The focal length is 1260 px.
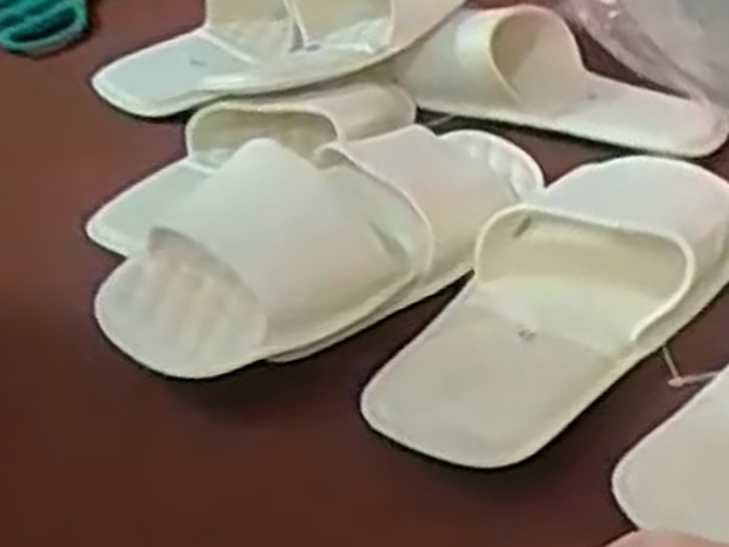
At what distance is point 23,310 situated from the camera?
642 mm

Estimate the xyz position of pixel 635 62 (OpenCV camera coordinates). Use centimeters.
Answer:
(18.3, -14.2, 85.1)

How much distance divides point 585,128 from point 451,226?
181mm

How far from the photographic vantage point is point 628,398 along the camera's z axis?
1.941 ft

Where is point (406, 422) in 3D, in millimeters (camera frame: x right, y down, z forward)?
(19, 66, 561)

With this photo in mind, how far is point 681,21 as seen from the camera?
98.6 centimetres

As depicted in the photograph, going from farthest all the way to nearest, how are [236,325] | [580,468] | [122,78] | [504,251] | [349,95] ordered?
1. [122,78]
2. [349,95]
3. [504,251]
4. [236,325]
5. [580,468]

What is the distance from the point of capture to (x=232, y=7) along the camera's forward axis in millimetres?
976

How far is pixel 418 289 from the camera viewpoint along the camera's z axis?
0.66 meters

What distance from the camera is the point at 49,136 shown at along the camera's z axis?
812 millimetres

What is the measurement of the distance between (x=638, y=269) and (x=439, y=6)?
0.954ft

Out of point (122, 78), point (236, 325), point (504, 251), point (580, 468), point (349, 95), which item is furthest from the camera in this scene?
point (122, 78)

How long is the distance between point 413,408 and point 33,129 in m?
0.39

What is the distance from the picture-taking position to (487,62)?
804 mm

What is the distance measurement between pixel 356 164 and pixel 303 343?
0.13 m

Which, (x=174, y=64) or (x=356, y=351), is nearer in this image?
(x=356, y=351)

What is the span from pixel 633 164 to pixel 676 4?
309 millimetres

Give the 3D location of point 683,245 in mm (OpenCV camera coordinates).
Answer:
(155, -14, 611)

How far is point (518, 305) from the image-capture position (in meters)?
0.65

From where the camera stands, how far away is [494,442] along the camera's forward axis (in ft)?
1.78

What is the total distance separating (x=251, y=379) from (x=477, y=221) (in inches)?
6.29

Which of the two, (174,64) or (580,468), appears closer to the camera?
(580,468)

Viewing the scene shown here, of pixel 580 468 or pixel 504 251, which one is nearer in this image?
pixel 580 468
